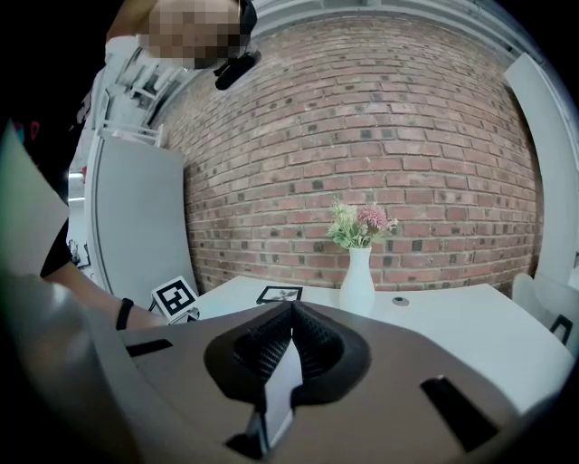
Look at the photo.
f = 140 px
is pixel (x=183, y=213) more distant from the lens than the vase
(Y/N) Y.
Would pixel (x=205, y=234) be more than 100 cm from the camera in this shot? (Y/N) N.
